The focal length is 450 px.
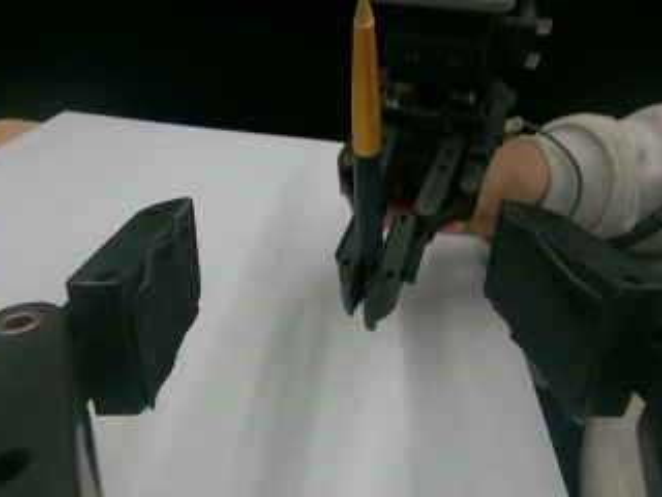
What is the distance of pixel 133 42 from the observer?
977 millimetres

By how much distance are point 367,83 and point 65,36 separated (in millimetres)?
1192

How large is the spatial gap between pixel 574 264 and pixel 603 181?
243 millimetres

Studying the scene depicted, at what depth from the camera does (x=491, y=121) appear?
0.216 metres

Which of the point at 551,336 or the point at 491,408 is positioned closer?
the point at 551,336

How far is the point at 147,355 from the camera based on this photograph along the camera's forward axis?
7.8cm

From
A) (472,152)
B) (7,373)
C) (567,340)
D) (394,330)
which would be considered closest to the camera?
(7,373)

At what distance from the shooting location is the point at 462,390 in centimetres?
25.8

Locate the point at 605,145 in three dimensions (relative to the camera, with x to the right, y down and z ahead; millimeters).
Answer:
(168, -63, 281)

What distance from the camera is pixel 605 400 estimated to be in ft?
0.257

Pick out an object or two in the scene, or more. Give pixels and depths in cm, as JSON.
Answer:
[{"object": "pen", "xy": [367, 125], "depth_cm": 12.2}]

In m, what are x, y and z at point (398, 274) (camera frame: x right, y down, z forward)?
(0.025, 0.010, 0.173)

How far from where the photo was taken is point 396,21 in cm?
19.9

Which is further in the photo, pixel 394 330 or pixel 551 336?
pixel 394 330

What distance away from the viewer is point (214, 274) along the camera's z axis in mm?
323

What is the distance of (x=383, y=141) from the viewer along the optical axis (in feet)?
0.741

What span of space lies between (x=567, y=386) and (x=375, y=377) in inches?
7.30

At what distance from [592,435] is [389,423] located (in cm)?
14.5
